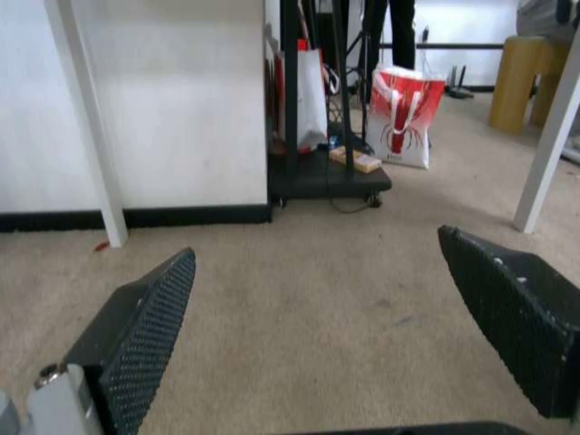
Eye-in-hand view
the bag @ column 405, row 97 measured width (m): 0.25
